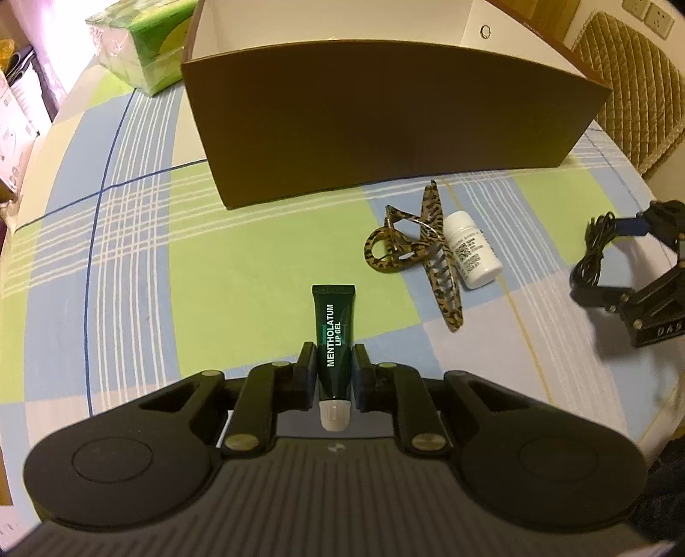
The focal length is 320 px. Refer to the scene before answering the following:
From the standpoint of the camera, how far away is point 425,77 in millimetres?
152

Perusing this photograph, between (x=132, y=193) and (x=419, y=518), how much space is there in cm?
27.8

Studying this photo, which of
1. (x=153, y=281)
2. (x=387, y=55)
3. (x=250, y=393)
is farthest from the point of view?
(x=153, y=281)

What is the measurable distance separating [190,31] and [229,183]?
0.107 meters

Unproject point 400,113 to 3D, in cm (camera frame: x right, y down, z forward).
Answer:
(3.9, -9.8, 17.6)

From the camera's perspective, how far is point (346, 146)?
0.193m

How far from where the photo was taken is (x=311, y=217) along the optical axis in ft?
0.717

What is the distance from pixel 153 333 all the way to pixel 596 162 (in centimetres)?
49.9

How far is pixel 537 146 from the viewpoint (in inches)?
9.10

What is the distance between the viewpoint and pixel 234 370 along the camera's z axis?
169 millimetres

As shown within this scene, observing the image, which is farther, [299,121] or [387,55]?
[299,121]

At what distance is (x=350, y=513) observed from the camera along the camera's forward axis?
4.2cm

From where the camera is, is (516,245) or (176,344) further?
(516,245)

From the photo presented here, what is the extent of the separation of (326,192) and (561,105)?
209 mm

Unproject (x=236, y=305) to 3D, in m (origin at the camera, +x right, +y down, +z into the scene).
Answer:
(-0.060, 0.020, 0.187)

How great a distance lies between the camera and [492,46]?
0.297m

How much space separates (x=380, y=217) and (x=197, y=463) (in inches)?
7.77

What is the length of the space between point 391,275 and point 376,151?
0.276 ft

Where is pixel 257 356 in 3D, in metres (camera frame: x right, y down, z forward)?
(-0.044, 0.047, 0.174)

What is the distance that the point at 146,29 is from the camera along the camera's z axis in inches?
8.08

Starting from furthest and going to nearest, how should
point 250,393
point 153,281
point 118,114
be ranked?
point 118,114 → point 153,281 → point 250,393

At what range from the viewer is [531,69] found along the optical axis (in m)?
0.150

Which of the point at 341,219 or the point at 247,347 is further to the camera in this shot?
the point at 341,219
